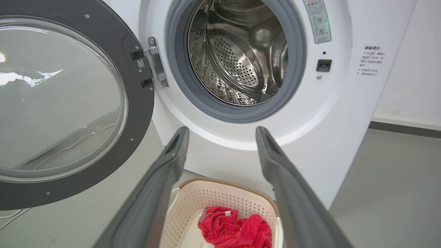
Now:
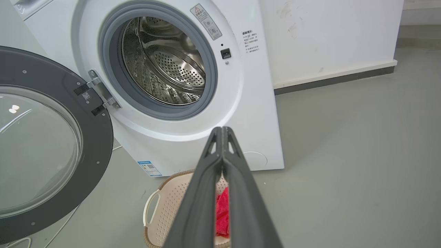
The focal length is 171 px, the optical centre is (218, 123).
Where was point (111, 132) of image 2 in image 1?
[151, 109]
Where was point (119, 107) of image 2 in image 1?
[166, 86]
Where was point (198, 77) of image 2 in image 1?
[253, 76]
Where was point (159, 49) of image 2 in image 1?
[223, 35]
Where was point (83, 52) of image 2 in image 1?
[150, 14]
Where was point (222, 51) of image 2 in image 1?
[319, 61]
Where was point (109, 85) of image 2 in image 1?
[165, 59]
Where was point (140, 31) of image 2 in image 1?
[210, 10]
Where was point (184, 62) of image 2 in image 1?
[243, 56]
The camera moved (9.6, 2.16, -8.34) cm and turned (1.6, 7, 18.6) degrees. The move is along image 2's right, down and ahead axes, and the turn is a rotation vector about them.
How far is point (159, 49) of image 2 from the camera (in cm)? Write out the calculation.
In image 1: (223, 35)
Lens distortion: small
With the camera's turn undone = (223, 35) rotated by (-1.6, -7, -18.6) degrees = (175, 46)
Shift in x = 175 − 159 = 16 px
Pixels from centre = 175 − 218 = -43 px
Depth = (focal length × move right − pixels from centre × move ahead) / shift = (171 × 9.6 − (-43) × (-8.34)) / 16 = (1641.6 − 358.62) / 16 = 1282.98 / 16 = 80.2 cm
